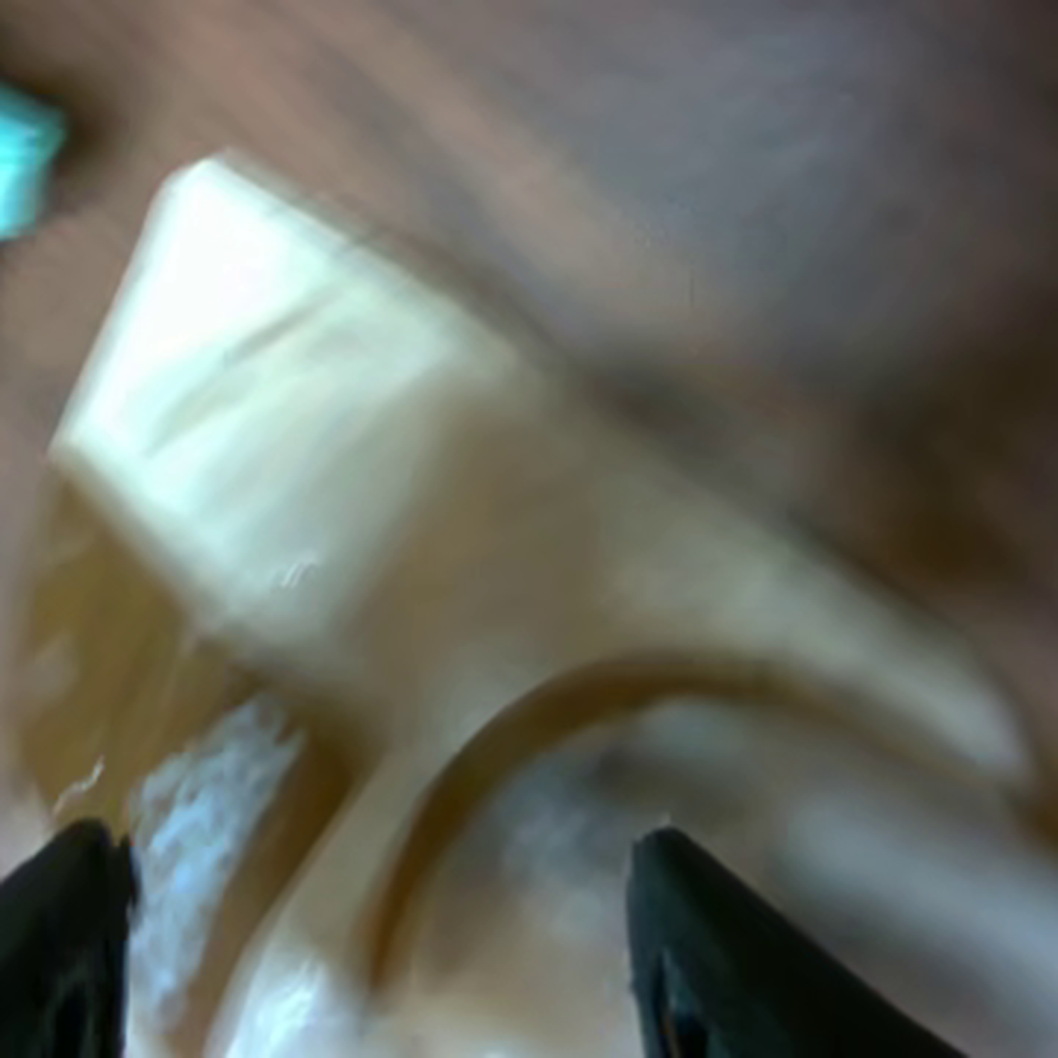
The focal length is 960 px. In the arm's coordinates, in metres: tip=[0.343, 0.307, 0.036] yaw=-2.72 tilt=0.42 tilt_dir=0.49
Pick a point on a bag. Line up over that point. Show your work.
Bag: at (442, 589)
Going straight down, the gripper lands at: (487, 732)
Gap right in the image ≈ -0.009 m
Gap up in the image ≈ 0.014 m
Image right, in the arm's axes = (cos(yaw), sin(yaw)) = (cos(-2.72), sin(-2.72)) = (-0.912, -0.409)
Image up, in the arm's axes = (-sin(yaw), cos(yaw)) = (0.409, -0.912)
Move = gap right × image right + gap up × image up = -0.009 × (-0.912, -0.409) + 0.014 × (0.409, -0.912) = (0.014, -0.009) m
Target = tip + move = (0.343, 0.307) + (0.014, -0.009) = (0.357, 0.298) m
Length of the move = √(0.014² + (-0.009)²) = 0.017 m
Lined up already (within 0.02 m)? 0.017 < 0.02, so yes
